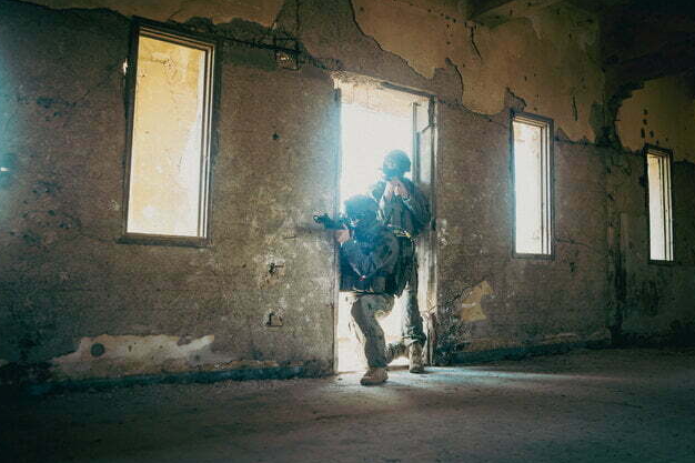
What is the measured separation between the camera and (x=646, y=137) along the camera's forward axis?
7385 mm

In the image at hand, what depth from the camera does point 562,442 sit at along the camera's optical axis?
8.61 ft

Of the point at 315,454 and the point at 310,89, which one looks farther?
the point at 310,89

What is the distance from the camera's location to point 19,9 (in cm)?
334

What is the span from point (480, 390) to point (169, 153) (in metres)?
5.06

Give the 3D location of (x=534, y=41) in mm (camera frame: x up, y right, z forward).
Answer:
(2282, 2249, 6208)

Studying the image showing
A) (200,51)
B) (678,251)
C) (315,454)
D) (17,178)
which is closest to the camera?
(315,454)

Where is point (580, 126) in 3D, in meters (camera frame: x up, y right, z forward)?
(1.34, 2.96, 6.57)

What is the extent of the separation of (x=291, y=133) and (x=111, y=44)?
1458 mm

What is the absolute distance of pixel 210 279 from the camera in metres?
3.89

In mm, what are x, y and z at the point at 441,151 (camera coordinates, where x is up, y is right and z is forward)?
(809, 950, 5243)

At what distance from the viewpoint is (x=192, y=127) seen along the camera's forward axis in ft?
22.7

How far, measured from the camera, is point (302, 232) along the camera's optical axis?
436 centimetres

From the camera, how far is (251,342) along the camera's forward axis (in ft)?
13.2

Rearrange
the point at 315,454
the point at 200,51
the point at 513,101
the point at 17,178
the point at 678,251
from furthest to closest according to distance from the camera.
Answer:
the point at 678,251 > the point at 513,101 > the point at 200,51 > the point at 17,178 > the point at 315,454

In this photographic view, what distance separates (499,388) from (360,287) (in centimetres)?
137

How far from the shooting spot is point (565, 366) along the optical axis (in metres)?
5.19

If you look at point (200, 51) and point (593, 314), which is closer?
point (200, 51)

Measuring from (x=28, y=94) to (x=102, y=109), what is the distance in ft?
1.42

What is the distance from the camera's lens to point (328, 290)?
4446 millimetres

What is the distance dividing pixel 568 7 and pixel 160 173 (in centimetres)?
571

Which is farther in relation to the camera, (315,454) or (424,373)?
(424,373)

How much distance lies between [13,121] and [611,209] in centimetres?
658
